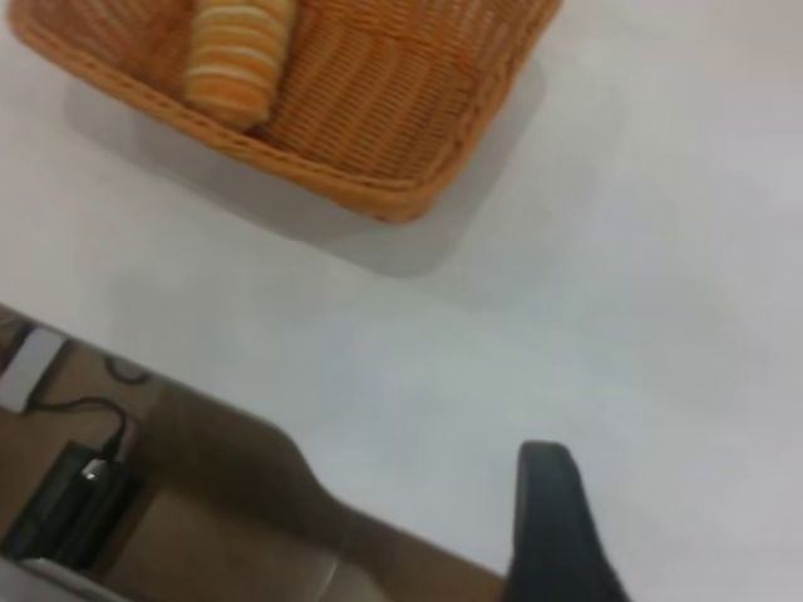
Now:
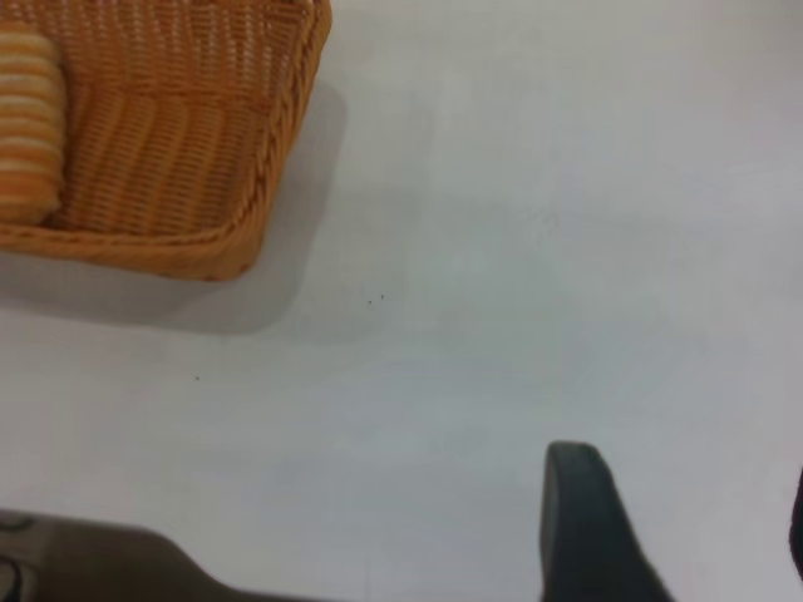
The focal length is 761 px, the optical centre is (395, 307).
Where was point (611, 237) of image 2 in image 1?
[775, 279]
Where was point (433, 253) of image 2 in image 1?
[592, 248]
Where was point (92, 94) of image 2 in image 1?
[316, 19]
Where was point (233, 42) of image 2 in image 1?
[460, 1]
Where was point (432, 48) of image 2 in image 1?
[646, 45]
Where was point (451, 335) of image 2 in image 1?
[588, 330]
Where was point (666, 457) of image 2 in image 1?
[767, 504]
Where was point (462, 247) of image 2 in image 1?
[622, 250]
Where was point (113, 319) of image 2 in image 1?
[288, 232]
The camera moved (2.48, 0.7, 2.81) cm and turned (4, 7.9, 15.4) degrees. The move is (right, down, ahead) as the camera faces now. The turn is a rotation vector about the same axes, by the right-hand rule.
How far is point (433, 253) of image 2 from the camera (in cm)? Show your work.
Same point in image 1: (592, 248)
Lens distortion: small
Corrected for the turn = (592, 248) rotated by (-4, -7.9, -15.4) degrees = (469, 267)
Shift in x = 469 - 433 = 36 px
Pixels from centre = 469 - 395 = 74 px
Depth = (focal length × move right - pixels from centre × move ahead) / shift = (761 × 2.48 - 74 × 2.81) / 36 = (1887.28 - 207.94) / 36 = 1679.34 / 36 = 46.6 cm
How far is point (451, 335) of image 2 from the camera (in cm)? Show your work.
Same point in image 1: (588, 330)
Lens distortion: small
Corrected for the turn = (588, 330) rotated by (-4, -7.9, -15.4) degrees = (487, 344)
Shift in x = 487 - 451 = 36 px
Pixels from centre = 487 - 395 = 92 px
Depth = (focal length × move right - pixels from centre × move ahead) / shift = (761 × 2.48 - 92 × 2.81) / 36 = (1887.28 - 258.52) / 36 = 1628.76 / 36 = 45.2 cm
